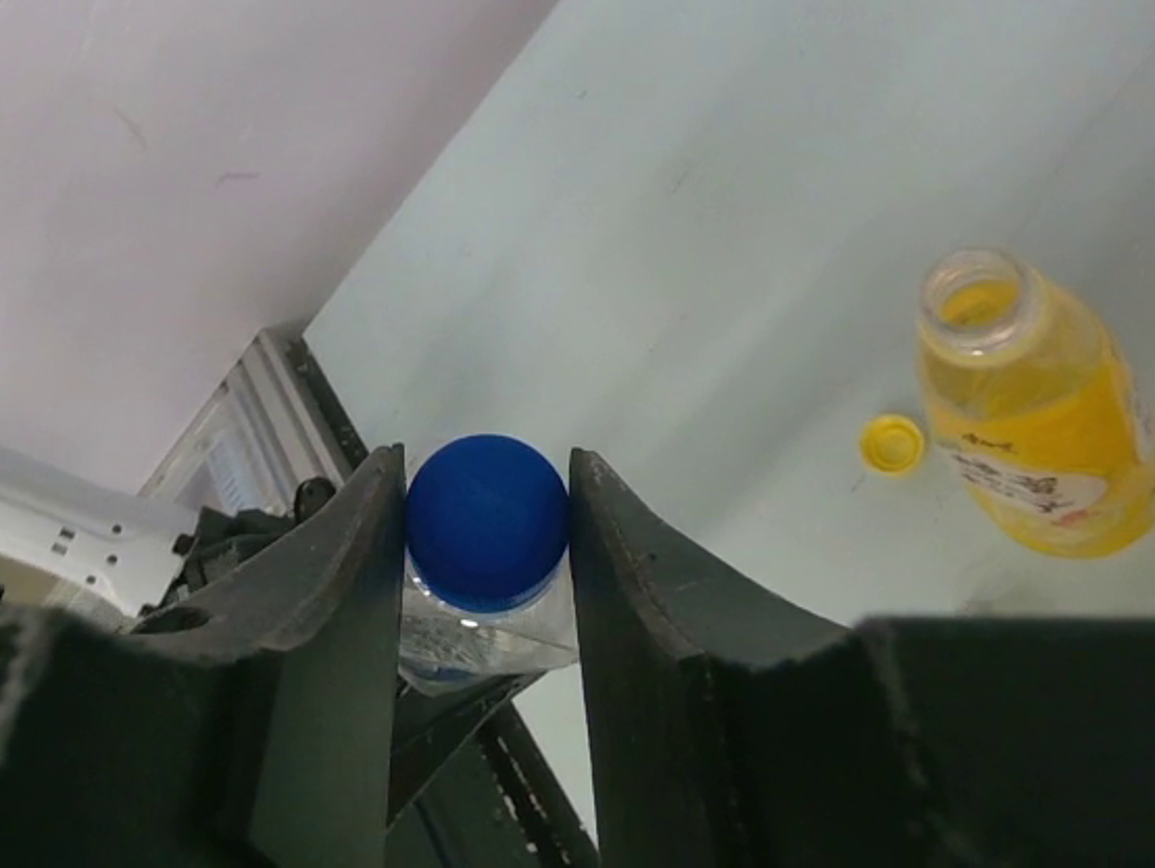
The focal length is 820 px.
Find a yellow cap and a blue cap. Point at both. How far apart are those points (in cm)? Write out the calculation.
Yellow cap: pixel (893, 439), depth ≈ 41.0 cm
Blue cap: pixel (484, 508), depth ≈ 13.9 cm
Gap in the image plane ≈ 20.3 cm
Depth gap = 41.0 − 13.9 = 27.1 cm
Distance = √(gap in the image plane² + depth gap²) = √(20.3² + 27.1²) = 33.9 cm
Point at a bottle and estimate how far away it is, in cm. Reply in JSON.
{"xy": [1037, 418], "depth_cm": 22.8}
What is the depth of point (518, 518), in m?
0.14
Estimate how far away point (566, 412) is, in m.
0.55
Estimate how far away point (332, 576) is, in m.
0.09
